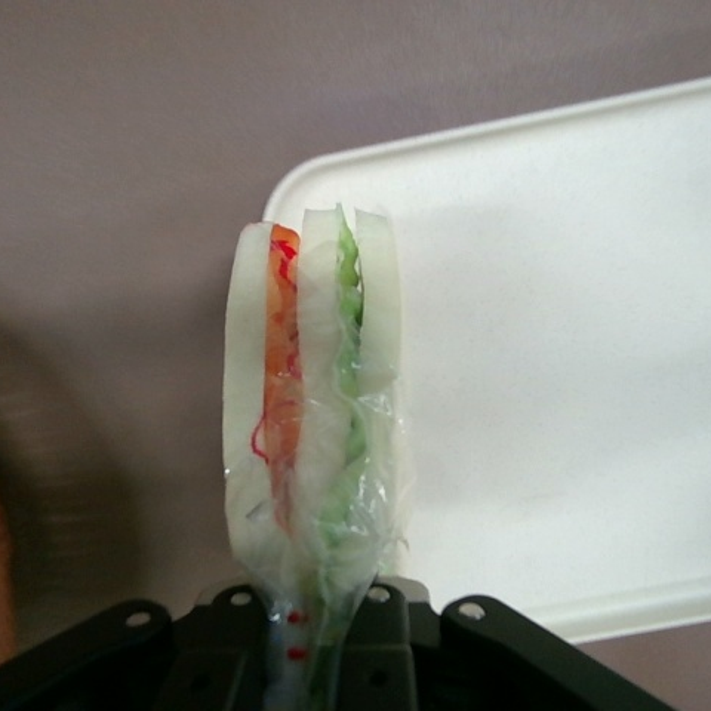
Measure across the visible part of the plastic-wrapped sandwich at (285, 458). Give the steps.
Physical span ~ 4.1 cm
Edge pixels: (224, 458), (397, 458)
Span in the image = 397 - 224 = 173 px
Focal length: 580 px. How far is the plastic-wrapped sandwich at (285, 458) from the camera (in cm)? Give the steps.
Depth = focal length * physical span / span in the image = 580 * 4.1 / 173 = 13.7 cm
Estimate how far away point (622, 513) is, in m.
0.293
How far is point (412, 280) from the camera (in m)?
0.254
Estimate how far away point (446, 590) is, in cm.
30.4
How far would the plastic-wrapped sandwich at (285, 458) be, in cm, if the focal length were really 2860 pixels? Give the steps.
Depth = focal length * physical span / span in the image = 2860 * 4.1 / 173 = 67.8 cm
